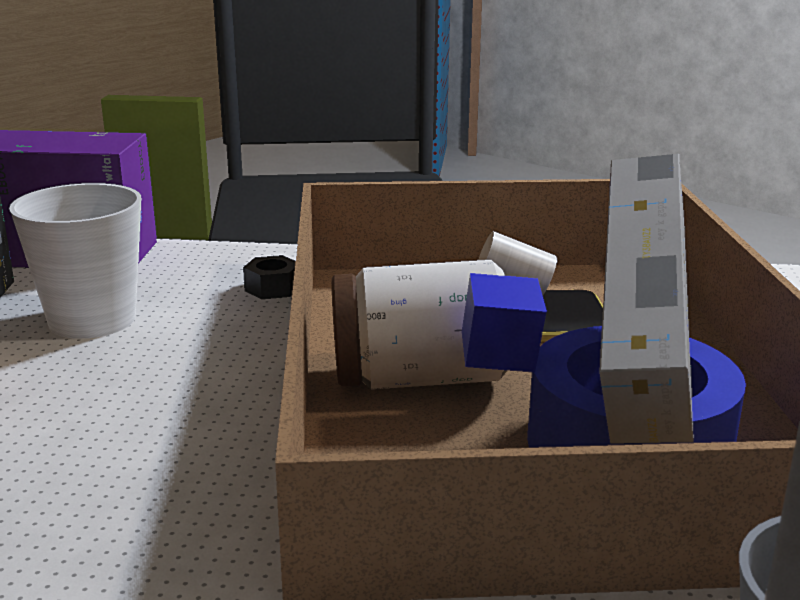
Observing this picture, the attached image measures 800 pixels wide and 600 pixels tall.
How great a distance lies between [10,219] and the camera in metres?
0.79

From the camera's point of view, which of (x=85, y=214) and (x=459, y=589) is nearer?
(x=459, y=589)

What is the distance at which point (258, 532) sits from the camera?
0.49 meters

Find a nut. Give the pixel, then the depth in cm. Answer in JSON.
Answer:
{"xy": [269, 277], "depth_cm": 74.4}

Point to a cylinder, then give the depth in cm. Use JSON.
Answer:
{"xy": [519, 259], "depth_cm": 70.4}

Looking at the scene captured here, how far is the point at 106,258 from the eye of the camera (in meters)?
0.66

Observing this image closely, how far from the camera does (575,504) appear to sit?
1.401 ft

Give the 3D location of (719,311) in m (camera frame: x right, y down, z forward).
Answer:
(0.225, 0.008, 0.690)

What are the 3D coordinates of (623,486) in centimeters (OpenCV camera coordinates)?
(9.7, 8.1, 42.5)

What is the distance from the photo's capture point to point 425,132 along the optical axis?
1933 millimetres

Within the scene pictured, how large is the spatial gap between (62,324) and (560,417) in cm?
36.5

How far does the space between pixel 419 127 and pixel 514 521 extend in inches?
61.92

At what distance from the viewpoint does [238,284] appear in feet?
2.55

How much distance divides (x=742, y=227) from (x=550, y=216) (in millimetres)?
2471

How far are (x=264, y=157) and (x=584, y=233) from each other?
10.176 feet

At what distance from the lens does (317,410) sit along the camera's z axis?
1.939 ft

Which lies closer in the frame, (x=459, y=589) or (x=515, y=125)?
(x=459, y=589)

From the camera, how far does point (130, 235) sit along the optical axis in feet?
2.21

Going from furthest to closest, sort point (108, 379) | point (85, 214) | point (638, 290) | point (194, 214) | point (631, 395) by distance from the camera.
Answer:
1. point (194, 214)
2. point (85, 214)
3. point (108, 379)
4. point (638, 290)
5. point (631, 395)
